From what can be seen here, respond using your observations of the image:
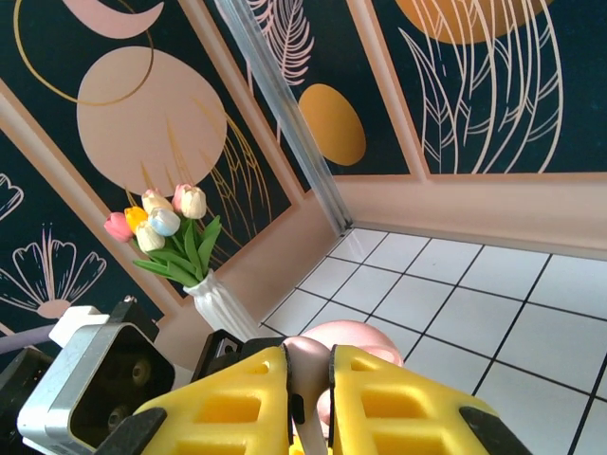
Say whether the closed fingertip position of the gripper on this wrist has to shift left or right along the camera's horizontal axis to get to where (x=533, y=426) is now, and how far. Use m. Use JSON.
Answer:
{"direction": "right", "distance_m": 0.234}

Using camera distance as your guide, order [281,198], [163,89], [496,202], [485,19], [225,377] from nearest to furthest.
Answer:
1. [225,377]
2. [485,19]
3. [496,202]
4. [163,89]
5. [281,198]

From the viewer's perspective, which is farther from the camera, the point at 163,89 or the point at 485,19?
the point at 163,89

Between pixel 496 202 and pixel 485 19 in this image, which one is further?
pixel 496 202

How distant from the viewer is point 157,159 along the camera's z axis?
0.66 metres

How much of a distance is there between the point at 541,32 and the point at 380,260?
0.42 meters

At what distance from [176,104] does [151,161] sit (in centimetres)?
11.4

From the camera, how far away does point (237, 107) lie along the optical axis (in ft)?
2.43

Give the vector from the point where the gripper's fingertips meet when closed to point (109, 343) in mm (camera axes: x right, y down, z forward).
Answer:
(-71, 6, 40)

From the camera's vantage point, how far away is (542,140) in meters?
0.49

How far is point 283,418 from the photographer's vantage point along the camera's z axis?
62mm

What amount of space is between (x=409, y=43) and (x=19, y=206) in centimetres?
61.5

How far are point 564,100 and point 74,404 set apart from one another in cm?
54.7

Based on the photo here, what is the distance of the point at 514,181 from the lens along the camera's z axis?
0.56 metres

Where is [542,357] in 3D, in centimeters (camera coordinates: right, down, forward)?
(27.8, 14.6, 42.9)

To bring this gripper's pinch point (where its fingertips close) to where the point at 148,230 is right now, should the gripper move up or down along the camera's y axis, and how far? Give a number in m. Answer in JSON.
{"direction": "up", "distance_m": 0.035}

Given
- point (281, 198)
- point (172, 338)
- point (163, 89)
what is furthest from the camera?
point (281, 198)

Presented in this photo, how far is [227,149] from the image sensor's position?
737 millimetres

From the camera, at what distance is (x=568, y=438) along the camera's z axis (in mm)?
358

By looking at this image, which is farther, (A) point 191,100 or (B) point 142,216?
(A) point 191,100

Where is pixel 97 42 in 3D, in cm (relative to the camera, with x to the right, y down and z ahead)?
(-32.5, -29.9, 58.6)

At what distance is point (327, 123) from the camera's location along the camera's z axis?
29.88 inches

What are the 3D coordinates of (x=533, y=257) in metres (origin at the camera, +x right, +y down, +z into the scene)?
(0.343, 0.039, 0.552)

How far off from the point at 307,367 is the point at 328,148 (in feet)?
2.45

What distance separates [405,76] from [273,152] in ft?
1.07

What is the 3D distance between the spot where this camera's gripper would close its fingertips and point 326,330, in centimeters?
5.4

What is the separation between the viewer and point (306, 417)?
0.09m
